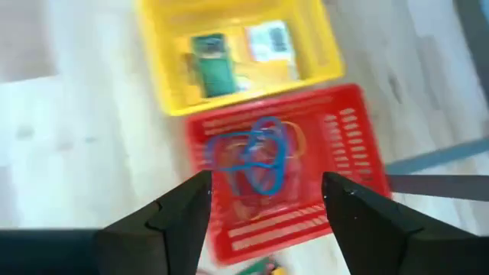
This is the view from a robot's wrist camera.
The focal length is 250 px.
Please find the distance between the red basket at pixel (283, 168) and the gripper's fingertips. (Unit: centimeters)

12.9 centimetres

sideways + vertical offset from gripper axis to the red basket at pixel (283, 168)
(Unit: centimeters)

right by 2.6 centimetres and down by 5.3 centimetres

